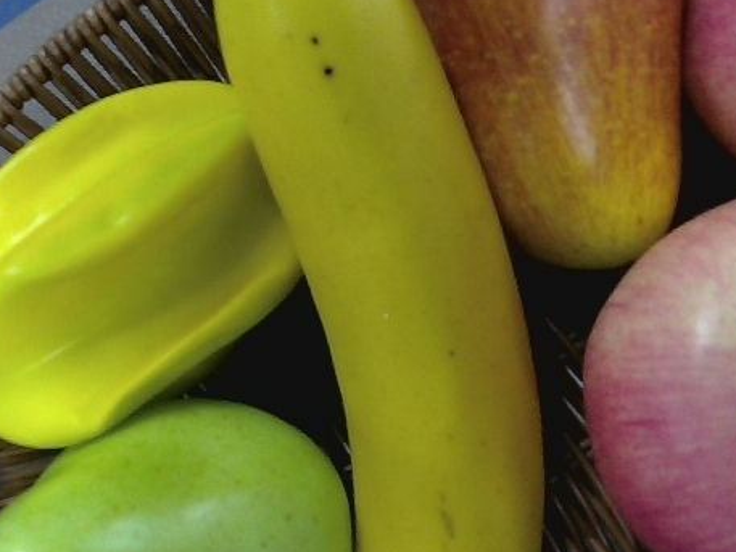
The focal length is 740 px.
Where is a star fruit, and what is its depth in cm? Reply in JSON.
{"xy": [94, 263], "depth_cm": 14.9}
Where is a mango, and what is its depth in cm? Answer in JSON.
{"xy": [561, 86], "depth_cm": 14.6}
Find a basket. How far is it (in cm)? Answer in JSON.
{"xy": [103, 79], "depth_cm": 20.0}
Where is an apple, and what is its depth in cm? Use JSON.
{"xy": [707, 422], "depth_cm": 12.7}
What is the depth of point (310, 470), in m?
0.158
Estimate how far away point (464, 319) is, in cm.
13.9
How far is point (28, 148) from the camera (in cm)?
16.4
